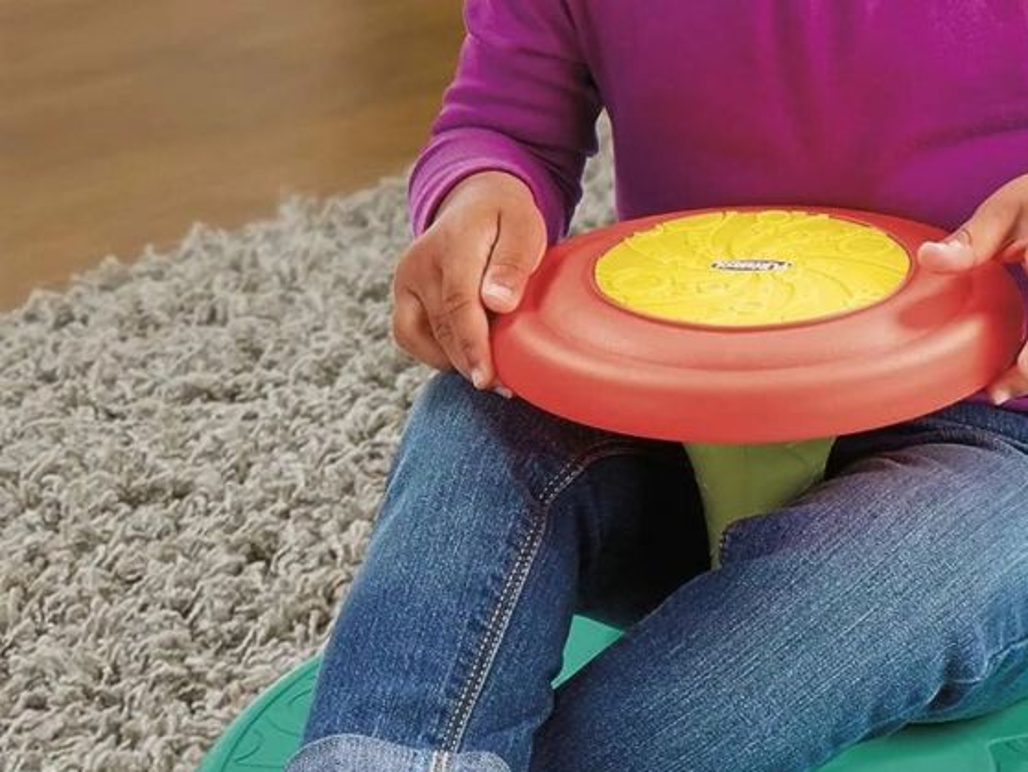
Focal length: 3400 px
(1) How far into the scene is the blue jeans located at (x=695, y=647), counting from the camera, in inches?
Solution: About 48.4 inches
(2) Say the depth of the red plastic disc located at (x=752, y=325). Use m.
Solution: About 1.200 meters
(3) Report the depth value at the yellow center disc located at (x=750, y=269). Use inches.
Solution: About 49.0 inches
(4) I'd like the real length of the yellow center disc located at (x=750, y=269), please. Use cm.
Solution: About 11.5 centimeters
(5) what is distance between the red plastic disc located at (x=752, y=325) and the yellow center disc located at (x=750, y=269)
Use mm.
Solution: About 52 millimeters
